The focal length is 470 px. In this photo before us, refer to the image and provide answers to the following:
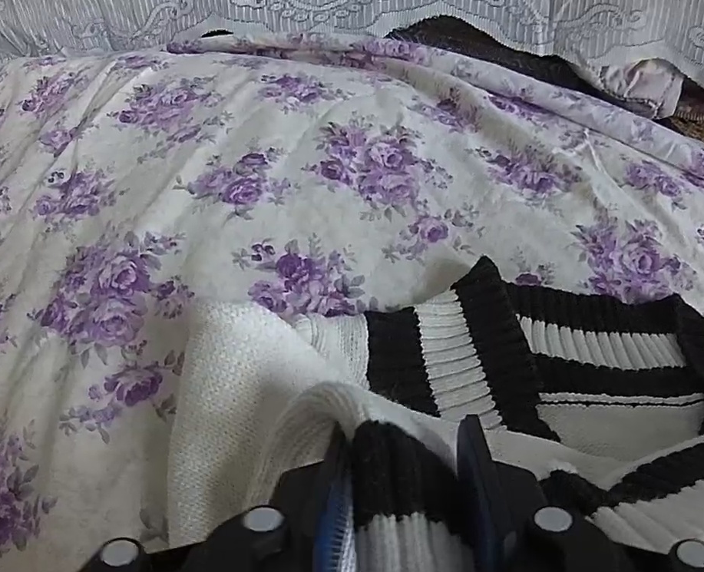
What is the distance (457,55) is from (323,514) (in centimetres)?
34.9

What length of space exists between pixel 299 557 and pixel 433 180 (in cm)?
22.5

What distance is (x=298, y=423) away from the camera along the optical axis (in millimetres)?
130

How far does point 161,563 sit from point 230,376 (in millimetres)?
71

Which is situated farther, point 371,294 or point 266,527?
point 371,294

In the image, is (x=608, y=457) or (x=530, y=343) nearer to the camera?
(x=608, y=457)

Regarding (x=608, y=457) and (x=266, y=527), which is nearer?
(x=266, y=527)

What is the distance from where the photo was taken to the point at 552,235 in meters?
0.25

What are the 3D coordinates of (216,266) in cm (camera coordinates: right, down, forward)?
(-5.9, -0.9, 20.2)

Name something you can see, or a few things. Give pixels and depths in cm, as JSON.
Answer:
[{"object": "floral bedsheet", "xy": [27, 242], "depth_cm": 21.0}]

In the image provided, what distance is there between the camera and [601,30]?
1.169 feet

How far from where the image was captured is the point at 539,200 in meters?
0.26

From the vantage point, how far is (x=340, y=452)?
10.3 cm

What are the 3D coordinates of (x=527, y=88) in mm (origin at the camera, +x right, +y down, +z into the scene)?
(127, -151, 317)

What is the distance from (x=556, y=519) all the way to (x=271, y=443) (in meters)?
0.08

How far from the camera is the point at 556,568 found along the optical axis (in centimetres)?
6.1

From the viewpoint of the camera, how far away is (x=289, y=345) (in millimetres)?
149

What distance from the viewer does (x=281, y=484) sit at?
9.1 centimetres
